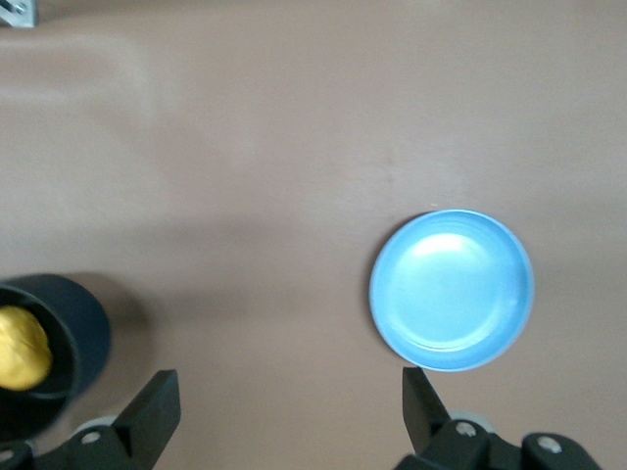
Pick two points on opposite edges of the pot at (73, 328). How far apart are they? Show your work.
Actual size ≈ 15.9 cm
Edges: (55, 275), (55, 420)
Size in pixels = 420 − 275 = 145 px
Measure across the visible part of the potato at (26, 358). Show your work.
Actual size ≈ 8.9 cm
Edges: (26, 310), (26, 390)
Size in pixels = 390 − 310 = 80 px
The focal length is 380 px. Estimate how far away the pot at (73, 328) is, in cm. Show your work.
Depth = focal length × actual size ÷ size in pixels = 380 × 15.9 ÷ 145 = 41.7 cm
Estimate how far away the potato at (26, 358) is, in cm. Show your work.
Depth = focal length × actual size ÷ size in pixels = 380 × 8.9 ÷ 80 = 42.3 cm
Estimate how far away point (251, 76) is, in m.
0.45
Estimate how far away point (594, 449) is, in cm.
49.7
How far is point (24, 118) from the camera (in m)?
0.44
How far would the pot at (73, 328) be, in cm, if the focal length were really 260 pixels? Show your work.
Depth = focal length × actual size ÷ size in pixels = 260 × 15.9 ÷ 145 = 28.5 cm
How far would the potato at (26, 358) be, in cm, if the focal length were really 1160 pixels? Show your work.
Depth = focal length × actual size ÷ size in pixels = 1160 × 8.9 ÷ 80 = 129.1 cm
